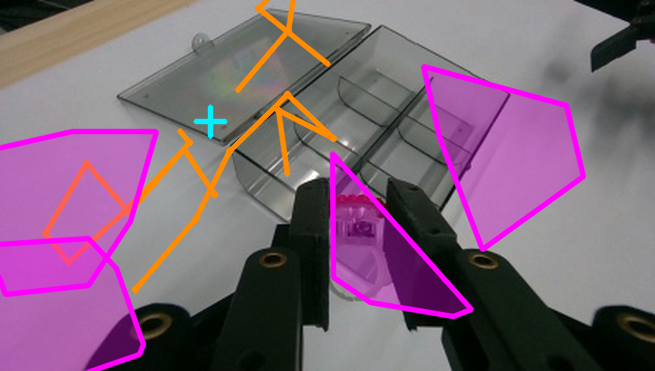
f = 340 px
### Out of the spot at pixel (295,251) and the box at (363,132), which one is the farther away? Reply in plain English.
Of the spot at pixel (295,251) and the box at (363,132), the camera is farther from the box at (363,132).

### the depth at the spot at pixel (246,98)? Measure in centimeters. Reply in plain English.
In this image, the depth of the spot at pixel (246,98) is roughly 28.1 cm.

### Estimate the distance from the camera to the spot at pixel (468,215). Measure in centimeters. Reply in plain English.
From the viewpoint of this photo, the spot at pixel (468,215) is 25.2 cm away.

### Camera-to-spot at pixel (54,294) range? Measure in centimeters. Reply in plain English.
Relative to the camera, the spot at pixel (54,294) sits at a depth of 18.6 cm.

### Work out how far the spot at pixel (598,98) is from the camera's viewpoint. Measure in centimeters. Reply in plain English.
The distance between the camera and the spot at pixel (598,98) comes out to 35.1 cm.

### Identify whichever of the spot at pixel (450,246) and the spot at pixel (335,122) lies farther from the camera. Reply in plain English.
Between the spot at pixel (450,246) and the spot at pixel (335,122), the one lying at greater depth is the spot at pixel (335,122).

